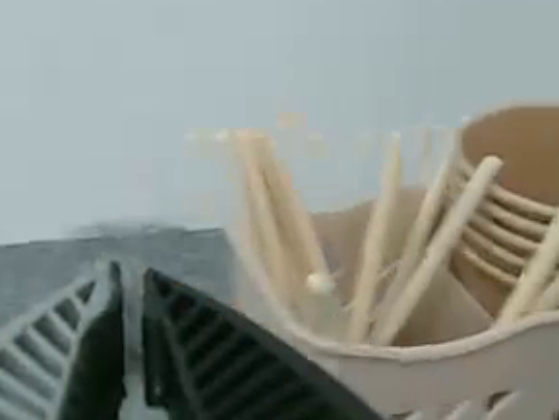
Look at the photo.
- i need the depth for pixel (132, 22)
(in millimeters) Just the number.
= 514
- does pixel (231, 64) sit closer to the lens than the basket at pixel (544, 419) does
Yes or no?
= No.
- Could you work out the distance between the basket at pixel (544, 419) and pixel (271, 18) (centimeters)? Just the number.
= 32.4
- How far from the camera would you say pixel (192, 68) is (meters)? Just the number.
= 0.538
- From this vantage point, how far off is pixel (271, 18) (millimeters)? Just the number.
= 531
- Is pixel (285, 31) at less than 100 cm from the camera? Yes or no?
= Yes.
